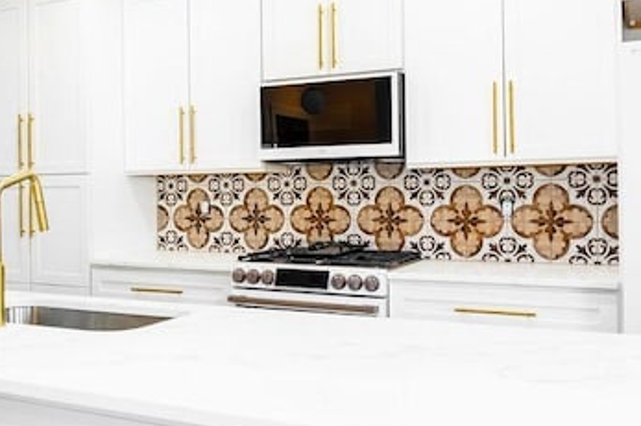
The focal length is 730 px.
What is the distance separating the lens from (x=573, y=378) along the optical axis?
132 cm

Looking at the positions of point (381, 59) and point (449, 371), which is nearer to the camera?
point (449, 371)

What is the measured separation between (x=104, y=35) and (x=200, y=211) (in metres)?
1.13

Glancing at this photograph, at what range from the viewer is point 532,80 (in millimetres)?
3131

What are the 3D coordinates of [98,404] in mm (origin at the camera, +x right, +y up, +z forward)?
(-377, -326, 1215)

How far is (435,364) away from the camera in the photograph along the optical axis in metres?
1.43

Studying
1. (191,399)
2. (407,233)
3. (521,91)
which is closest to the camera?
(191,399)

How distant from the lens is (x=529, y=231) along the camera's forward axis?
3.51 m

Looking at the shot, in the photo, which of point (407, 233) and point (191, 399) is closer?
point (191, 399)

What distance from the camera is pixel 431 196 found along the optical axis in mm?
3669

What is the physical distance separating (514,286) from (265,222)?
1553 mm

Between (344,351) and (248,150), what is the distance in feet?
7.57

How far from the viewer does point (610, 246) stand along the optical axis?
11.1 feet

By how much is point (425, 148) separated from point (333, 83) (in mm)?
526

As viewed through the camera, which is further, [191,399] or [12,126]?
[12,126]

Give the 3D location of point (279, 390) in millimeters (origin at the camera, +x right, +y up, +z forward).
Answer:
(-71, -301, 1241)

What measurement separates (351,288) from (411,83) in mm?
982

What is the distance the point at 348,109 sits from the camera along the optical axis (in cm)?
339

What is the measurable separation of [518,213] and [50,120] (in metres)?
2.47

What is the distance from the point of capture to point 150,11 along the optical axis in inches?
153

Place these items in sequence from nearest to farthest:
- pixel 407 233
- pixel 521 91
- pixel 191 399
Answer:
pixel 191 399 < pixel 521 91 < pixel 407 233

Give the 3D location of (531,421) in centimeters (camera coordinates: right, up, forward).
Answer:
(30, -30, 109)

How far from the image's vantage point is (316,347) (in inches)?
61.7
